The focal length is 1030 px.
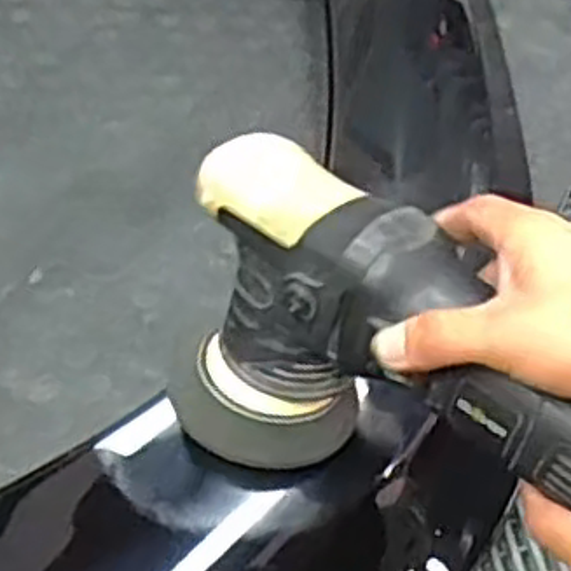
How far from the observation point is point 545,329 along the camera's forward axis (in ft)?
1.31

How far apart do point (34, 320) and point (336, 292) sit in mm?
378

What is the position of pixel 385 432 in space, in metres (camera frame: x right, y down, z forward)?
(0.055, 0.082, 0.565)

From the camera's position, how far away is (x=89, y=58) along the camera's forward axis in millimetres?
962

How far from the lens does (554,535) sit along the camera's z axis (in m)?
0.42

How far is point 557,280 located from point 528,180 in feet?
1.38

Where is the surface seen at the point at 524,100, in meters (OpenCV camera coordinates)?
(0.205, -0.158, 0.872)

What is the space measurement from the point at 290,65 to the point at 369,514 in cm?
49.9

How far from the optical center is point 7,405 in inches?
28.45

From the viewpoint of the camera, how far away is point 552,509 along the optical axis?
42.3cm

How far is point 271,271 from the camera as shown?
48.5cm

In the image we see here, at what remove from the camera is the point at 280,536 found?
21.57 inches

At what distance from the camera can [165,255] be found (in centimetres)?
79.5

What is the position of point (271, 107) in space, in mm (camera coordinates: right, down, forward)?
(-10, -152, 899)

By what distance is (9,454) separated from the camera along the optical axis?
0.69m
